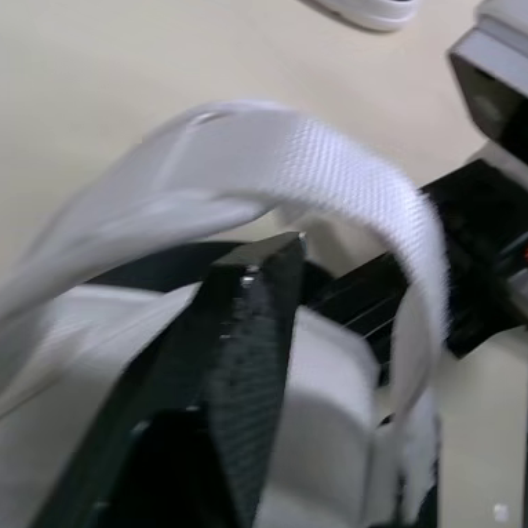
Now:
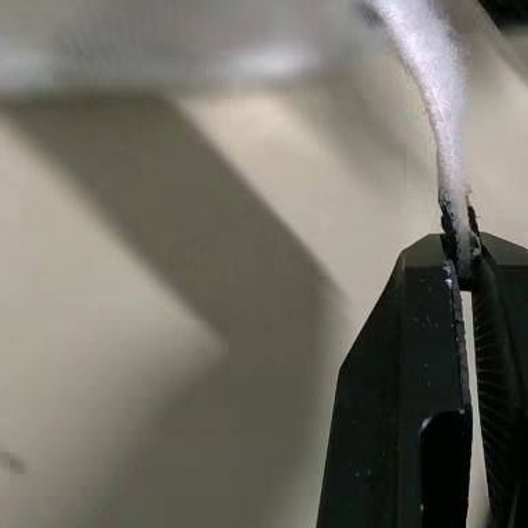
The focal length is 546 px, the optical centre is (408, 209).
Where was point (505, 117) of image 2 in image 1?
[471, 376]
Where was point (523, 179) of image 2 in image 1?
[501, 433]
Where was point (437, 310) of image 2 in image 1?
on the gripper
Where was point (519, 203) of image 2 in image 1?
[502, 462]
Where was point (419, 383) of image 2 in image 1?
on the gripper
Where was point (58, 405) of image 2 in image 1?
out of view
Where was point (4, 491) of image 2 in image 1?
out of view
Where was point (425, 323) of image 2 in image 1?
on the gripper
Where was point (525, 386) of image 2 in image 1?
on the gripper
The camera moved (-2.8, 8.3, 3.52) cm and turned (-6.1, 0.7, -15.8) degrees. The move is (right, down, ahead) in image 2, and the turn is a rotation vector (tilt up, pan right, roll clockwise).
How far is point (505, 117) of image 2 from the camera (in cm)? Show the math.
In image 1: (471, 376)
Lens distortion: small
With the camera's turn undone = (471, 376) rotated by (6.1, -0.7, 15.8) degrees = (424, 324)
Shift in y = 324 - 117 = 207 px
Pixels from centre = 324 - 209 = 115 px
Depth = (focal length · move down - pixels from centre · move ahead) / shift = (546 · 8.3 - 115 · 3.52) / 207 = (4531.8 - 404.8) / 207 = 4127 / 207 = 19.9 cm
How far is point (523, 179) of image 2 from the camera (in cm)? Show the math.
In image 1: (501, 433)
Lens distortion: small
With the camera's turn undone = (501, 433) rotated by (6.1, -0.7, 15.8) degrees = (437, 383)
Shift in y = 383 - 179 = 204 px
Pixels from centre = 383 - 209 = 174 px
Depth = (focal length · move down - pixels from centre · move ahead) / shift = (546 · 8.3 - 174 · 3.52) / 204 = (4531.8 - 612.48) / 204 = 3919.32 / 204 = 19.2 cm
